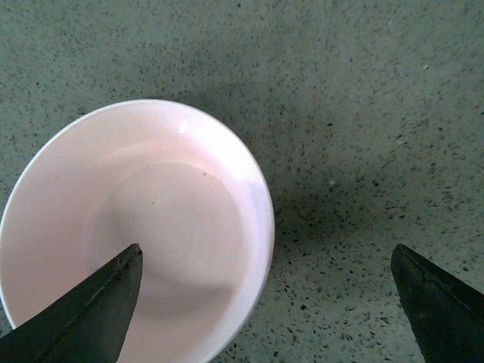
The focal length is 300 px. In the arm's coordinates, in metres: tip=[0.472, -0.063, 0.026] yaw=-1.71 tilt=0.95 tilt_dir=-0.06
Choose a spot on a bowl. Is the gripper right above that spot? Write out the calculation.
Bowl: pixel (150, 173)
Where the gripper would land: (267, 262)
Offset right in the picture ~ -0.063 m
Offset up in the picture ~ 0.051 m
Picture right, in the arm's axes = (cos(yaw), sin(yaw)) = (cos(-1.71), sin(-1.71)) = (-0.139, -0.990)
Picture up, in the arm's axes = (-sin(yaw), cos(yaw)) = (0.990, -0.139)
Move = offset right * picture right + offset up * picture up = -0.063 * (-0.139, -0.990) + 0.051 * (0.990, -0.139) = (0.059, 0.055) m
Target = tip + move = (0.472, -0.063) + (0.059, 0.055) = (0.531, -0.008) m
Length of the move = sqrt(0.059**2 + 0.055**2) = 0.081 m
Lined up (within 0.02 m)? 0.081 >= 0.02, so no
